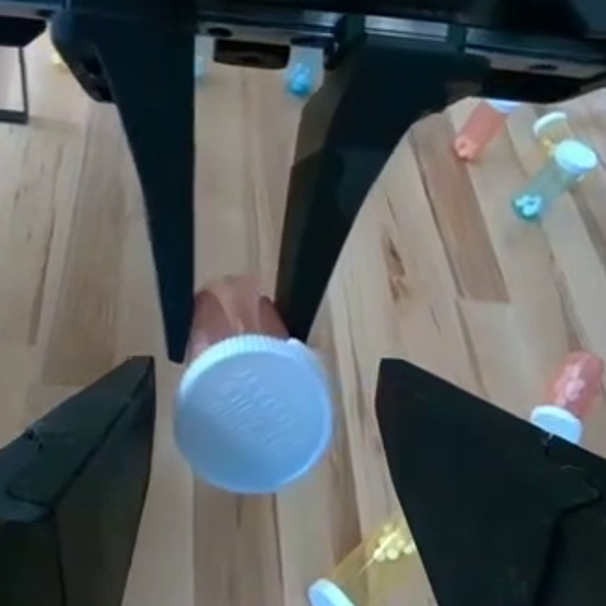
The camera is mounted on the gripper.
Horizontally, is the white ribbed cap at <575, 156> on the left of the gripper?
1) No
2) Yes
Answer: 1
The white ribbed cap at <575, 156> is fixed in place; which horizontal direction should the yellow bottle at <373, 571> be shifted to reach it?
1) left
2) right
Answer: 2
I need the image direction: is the yellow bottle at <373, 571> up or down from the white ribbed cap at <575, 156> in this shot?
1) down
2) up
Answer: 1
